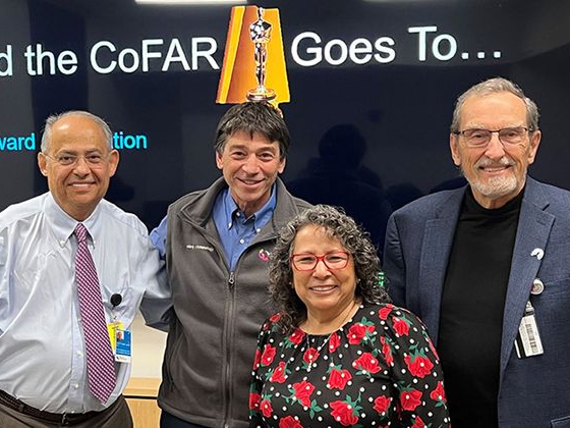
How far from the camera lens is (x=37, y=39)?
304 cm

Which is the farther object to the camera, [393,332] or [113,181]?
[113,181]

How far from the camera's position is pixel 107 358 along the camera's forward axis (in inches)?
82.2

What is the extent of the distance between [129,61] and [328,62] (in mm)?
837

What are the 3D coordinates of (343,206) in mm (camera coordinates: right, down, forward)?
(245, -32, 2982)

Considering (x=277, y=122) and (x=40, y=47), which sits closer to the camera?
(x=277, y=122)

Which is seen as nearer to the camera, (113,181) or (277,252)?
(277,252)

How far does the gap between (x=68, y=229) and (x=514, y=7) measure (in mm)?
1907

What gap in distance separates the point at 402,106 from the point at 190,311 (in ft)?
4.34

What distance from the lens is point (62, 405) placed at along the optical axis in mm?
2047

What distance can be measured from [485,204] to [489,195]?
4.0 inches

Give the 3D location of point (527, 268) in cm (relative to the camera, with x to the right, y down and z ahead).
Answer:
(61, 14, 179)

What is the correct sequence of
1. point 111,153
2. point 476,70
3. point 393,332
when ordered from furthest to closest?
point 476,70 → point 111,153 → point 393,332

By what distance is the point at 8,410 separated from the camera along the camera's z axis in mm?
2048

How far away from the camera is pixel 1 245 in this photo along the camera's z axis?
81.1 inches

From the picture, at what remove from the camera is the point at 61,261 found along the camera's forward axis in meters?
2.10

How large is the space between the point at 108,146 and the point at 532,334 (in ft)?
4.26

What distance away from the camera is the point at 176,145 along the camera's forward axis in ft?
9.91

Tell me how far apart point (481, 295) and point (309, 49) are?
1.44 metres

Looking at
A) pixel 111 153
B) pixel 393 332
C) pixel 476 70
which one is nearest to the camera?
pixel 393 332

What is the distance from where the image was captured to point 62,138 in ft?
6.74

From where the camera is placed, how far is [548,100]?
2832 mm

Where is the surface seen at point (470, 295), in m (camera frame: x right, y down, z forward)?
(0.49, 0.21, 1.87)
